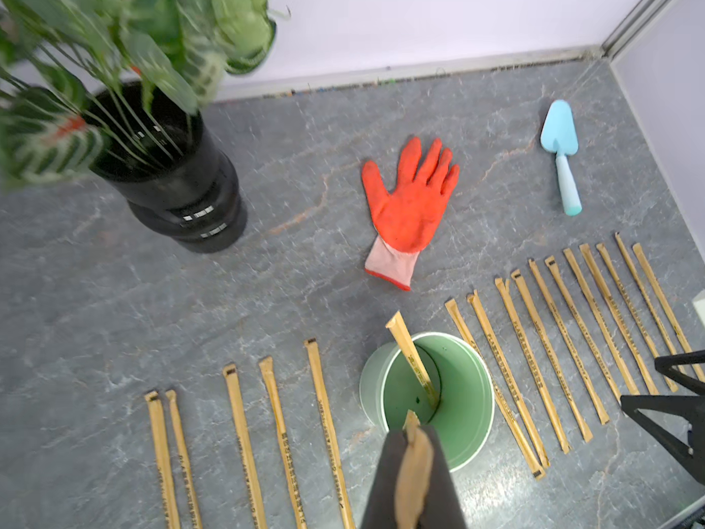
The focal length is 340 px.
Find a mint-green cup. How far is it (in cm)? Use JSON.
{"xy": [467, 394], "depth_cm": 35.9}
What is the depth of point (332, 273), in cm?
45.8
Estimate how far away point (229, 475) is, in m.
0.375
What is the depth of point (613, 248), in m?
0.572
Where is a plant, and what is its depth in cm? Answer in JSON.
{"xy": [91, 12], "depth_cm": 19.9}
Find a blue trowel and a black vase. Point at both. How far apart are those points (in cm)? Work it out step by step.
Blue trowel: at (558, 136), depth ~ 59.8 cm
Black vase: at (182, 195), depth ~ 30.2 cm
Difference across the image ~ 48.8 cm
Depth difference = 59.8 - 30.2 = 29.6 cm
Total distance = sqrt(difference across the image**2 + depth difference**2) = sqrt(48.8**2 + 29.6**2) = 57.1 cm
